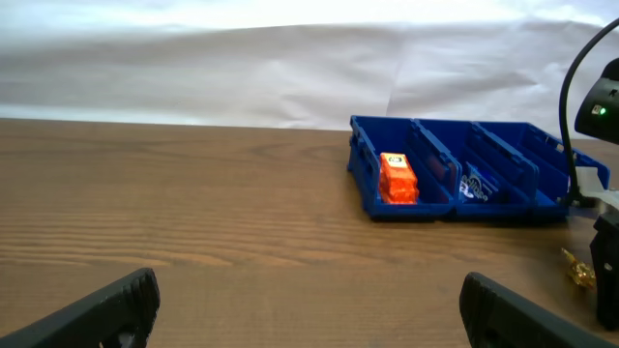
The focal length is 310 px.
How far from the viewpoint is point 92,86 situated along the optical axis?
56.2 centimetres

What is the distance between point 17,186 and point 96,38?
27.0 cm

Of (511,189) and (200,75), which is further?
(200,75)

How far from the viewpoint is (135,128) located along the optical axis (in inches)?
22.89

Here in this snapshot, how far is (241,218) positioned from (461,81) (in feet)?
1.610

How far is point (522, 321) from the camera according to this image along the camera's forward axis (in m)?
0.067

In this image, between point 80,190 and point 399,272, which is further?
point 80,190

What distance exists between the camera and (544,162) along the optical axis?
46.5 centimetres

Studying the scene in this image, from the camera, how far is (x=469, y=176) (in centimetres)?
43.5

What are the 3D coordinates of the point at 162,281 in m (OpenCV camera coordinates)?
(-0.133, 0.102, 0.297)

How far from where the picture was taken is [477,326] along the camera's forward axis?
0.082 metres

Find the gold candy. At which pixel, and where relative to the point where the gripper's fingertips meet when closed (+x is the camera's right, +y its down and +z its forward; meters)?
(578,269), offset (0.291, 0.064, 0.231)

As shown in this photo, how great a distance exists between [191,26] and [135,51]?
108mm

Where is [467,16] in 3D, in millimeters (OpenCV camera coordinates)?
(282, -270, 531)

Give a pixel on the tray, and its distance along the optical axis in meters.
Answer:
[363,169], 0.415 meters

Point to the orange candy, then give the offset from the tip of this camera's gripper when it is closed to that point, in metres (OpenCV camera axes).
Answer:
(398, 179), offset (0.124, -0.030, 0.309)

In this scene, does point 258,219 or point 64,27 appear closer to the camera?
point 258,219

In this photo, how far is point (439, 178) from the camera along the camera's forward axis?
1.309 feet

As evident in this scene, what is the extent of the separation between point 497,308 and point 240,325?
235 millimetres

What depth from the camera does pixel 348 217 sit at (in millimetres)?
401
